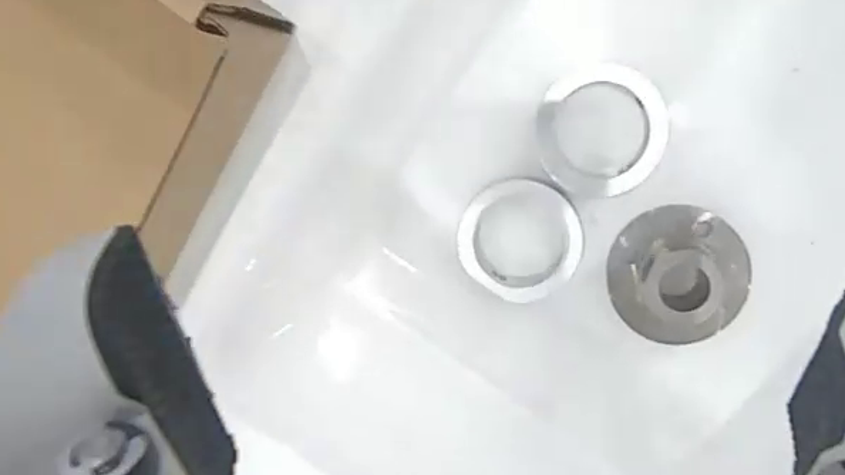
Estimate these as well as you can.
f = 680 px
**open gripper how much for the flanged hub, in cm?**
5.5

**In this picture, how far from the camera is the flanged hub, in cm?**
25.9

